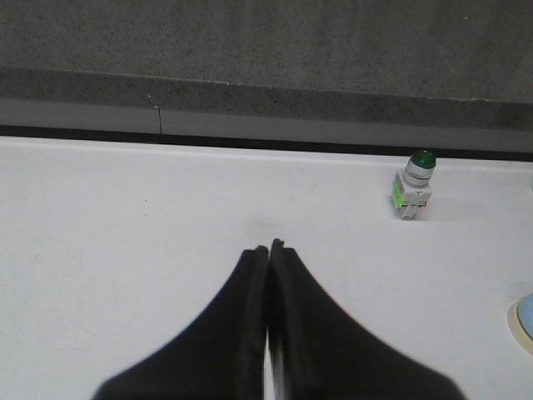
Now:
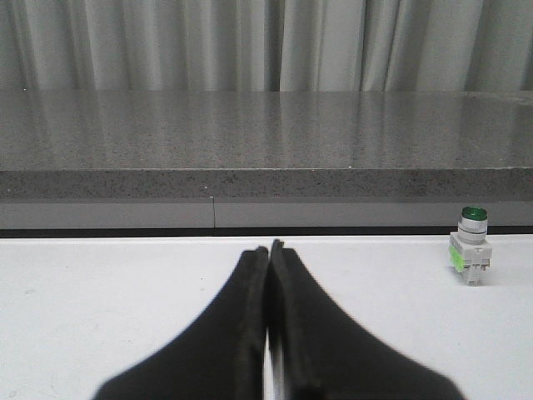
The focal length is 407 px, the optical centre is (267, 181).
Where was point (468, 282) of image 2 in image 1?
[403, 217]
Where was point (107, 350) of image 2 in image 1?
[48, 285]
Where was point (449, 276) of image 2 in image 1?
[386, 207]
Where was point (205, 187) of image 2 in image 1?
[148, 97]
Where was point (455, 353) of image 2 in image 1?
[375, 294]
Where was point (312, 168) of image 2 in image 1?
[269, 85]
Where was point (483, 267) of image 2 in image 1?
[419, 206]
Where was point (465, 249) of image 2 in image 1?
[406, 192]
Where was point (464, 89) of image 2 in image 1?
out of view
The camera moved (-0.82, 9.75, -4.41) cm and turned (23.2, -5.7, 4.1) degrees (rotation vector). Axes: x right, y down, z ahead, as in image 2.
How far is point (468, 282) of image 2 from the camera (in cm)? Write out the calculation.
In image 1: (403, 217)
Lens distortion: small
With the camera's turn undone = (403, 217) rotated by (-23.2, 5.7, -4.1) degrees = (481, 392)
Disparity in y = 392 - 282 = 110 px
Pixels from centre = 392 - 181 = 211 px
Depth = (focal length * move down - pixels from centre * move ahead) / disparity = (407 * 9.75 - 211 * (-4.41)) / 110 = (3968.25 - (-930.51)) / 110 = 4898.76 / 110 = 44.5 cm
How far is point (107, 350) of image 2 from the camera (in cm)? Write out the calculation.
In image 1: (48, 285)
Lens distortion: small
With the camera's turn undone = (48, 285) rotated by (-23.2, 5.7, -4.1) degrees = (72, 500)
Disparity in y = 500 - 350 = 150 px
Pixels from centre = 500 - 181 = 319 px
Depth = (focal length * move down - pixels from centre * move ahead) / disparity = (407 * 9.75 - 319 * (-4.41)) / 150 = (3968.25 - (-1406.79)) / 150 = 5375.04 / 150 = 35.8 cm
